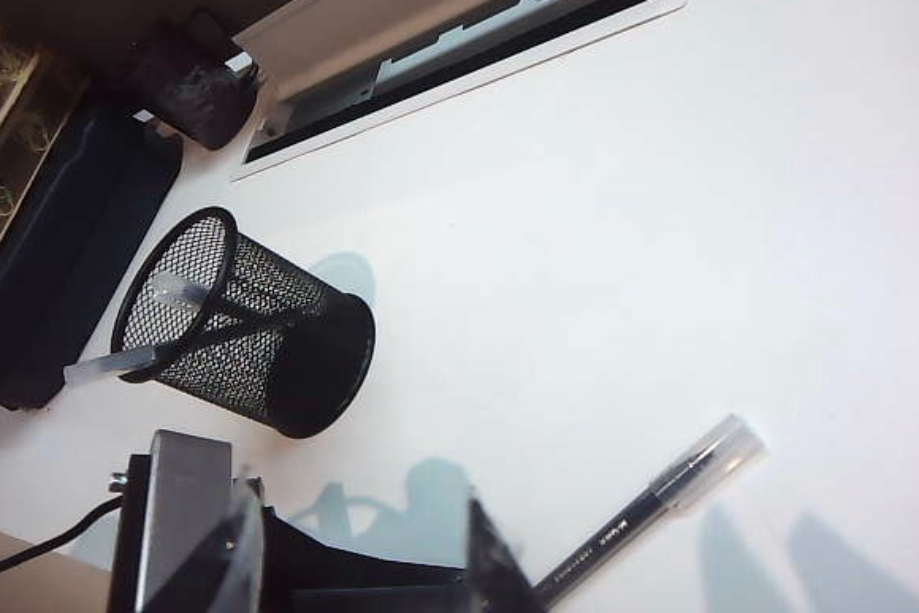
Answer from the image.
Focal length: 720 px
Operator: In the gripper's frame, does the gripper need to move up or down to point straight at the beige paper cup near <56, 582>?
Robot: down
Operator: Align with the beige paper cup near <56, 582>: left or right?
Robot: left
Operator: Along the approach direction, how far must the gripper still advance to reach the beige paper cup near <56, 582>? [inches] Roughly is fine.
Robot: approximately 7 in
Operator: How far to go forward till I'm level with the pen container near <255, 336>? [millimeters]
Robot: approximately 198 mm
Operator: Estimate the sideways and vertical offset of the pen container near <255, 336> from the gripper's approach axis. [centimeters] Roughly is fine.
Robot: left 7 cm, down 14 cm
